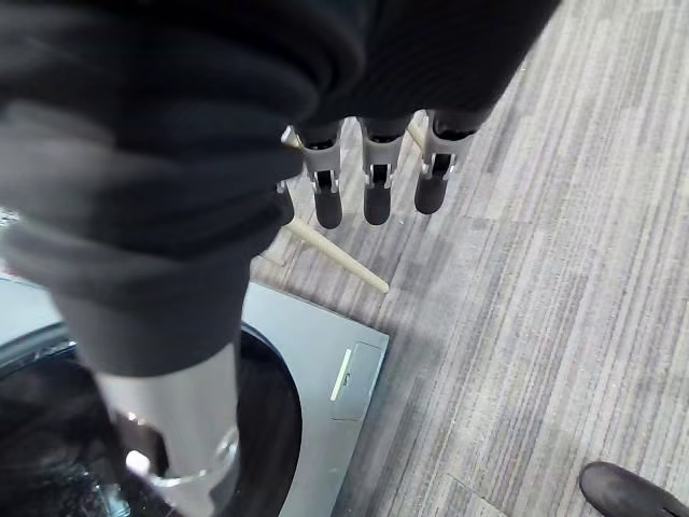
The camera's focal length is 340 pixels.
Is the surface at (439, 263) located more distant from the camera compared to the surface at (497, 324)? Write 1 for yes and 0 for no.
1
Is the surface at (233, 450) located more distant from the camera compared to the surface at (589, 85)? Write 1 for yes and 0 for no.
0
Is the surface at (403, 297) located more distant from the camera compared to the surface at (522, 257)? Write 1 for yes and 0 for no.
1
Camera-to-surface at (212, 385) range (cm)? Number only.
7.2
